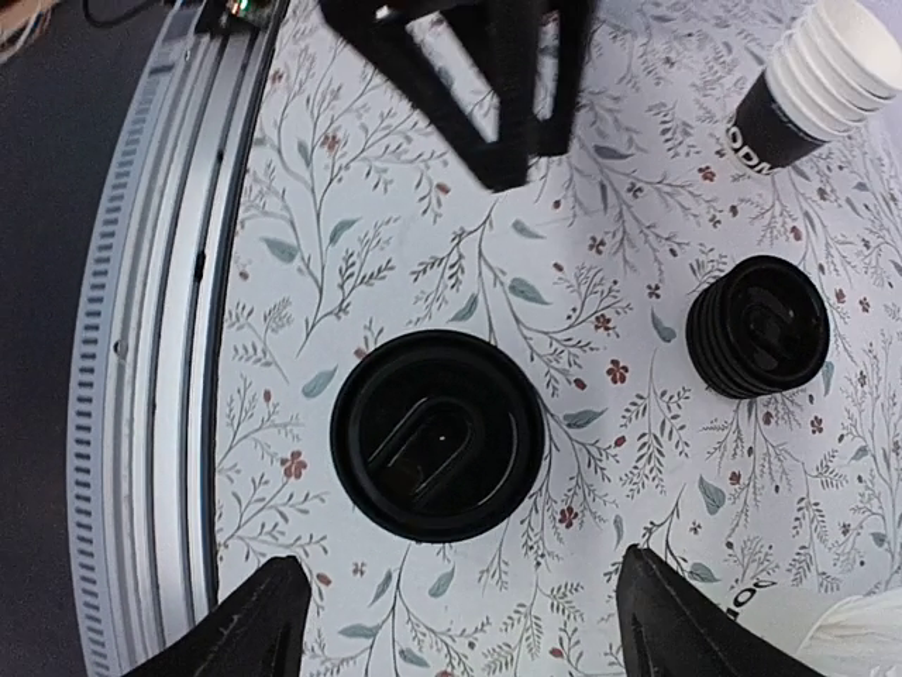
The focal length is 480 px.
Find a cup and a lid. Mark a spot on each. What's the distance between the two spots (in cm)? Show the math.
Cup: at (758, 325), depth ≈ 27.3 cm
Lid: at (437, 416), depth ≈ 18.3 cm
Difference across the image ≈ 21.1 cm
Depth difference = 27.3 - 18.3 = 9.0 cm
Straight-line distance = √(difference across the image² + depth difference²) = √(21.1² + 9.0²) = 22.9 cm
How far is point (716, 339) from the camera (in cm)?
26.9
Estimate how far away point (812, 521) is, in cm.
30.5
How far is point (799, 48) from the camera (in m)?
0.229
